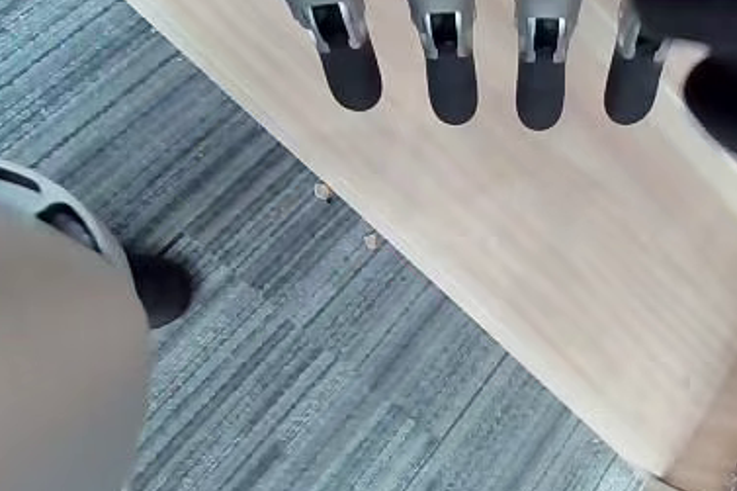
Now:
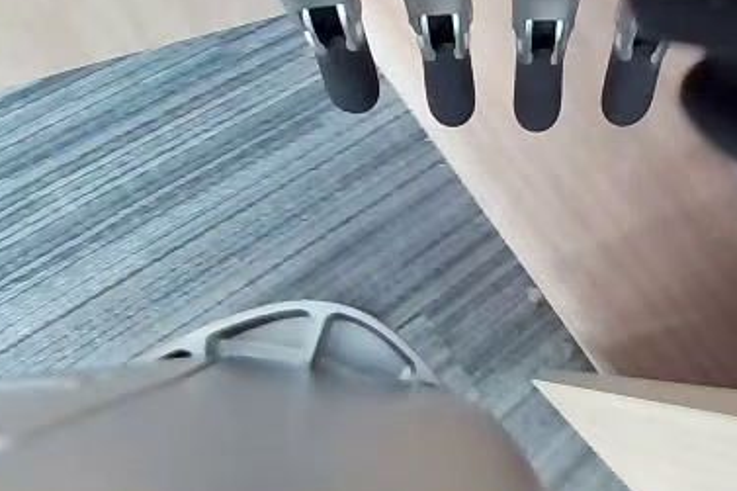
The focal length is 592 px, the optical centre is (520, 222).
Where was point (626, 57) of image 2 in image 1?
on the gripper
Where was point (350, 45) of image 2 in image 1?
on the gripper
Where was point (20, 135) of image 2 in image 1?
out of view
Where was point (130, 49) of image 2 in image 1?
out of view
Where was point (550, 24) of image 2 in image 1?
on the gripper
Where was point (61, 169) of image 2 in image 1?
out of view
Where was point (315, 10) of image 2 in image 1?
on the gripper
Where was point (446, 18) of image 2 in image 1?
on the gripper
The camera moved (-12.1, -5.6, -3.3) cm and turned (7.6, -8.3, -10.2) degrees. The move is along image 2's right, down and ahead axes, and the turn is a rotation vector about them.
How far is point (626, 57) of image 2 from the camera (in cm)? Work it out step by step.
Same point in image 1: it moves with the camera, so can't triangulate
Depth ≈ 14.0 cm
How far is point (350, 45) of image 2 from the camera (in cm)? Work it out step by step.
Same point in image 1: it moves with the camera, so can't triangulate
Depth ≈ 15.1 cm
